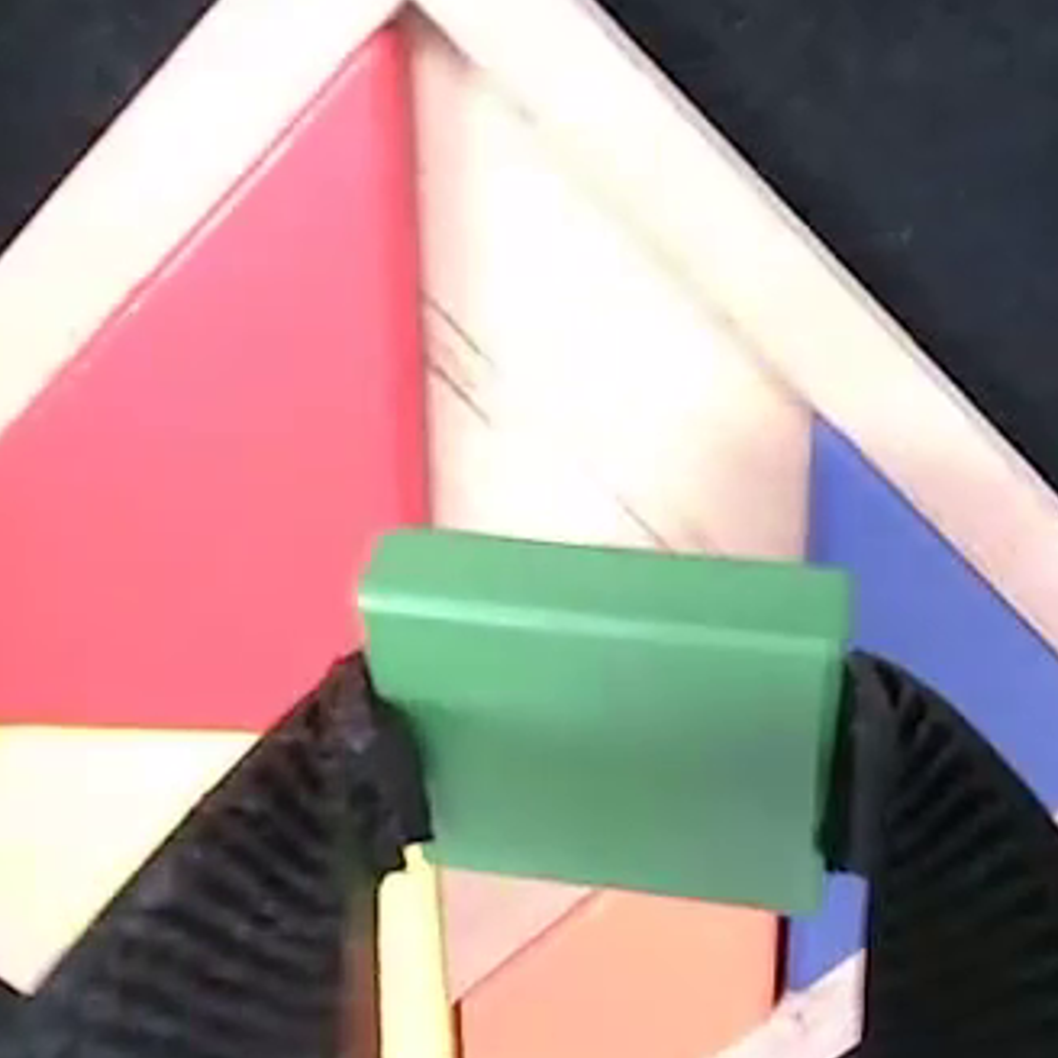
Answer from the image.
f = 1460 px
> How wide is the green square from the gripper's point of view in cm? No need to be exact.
4 cm
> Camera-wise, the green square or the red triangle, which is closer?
the green square
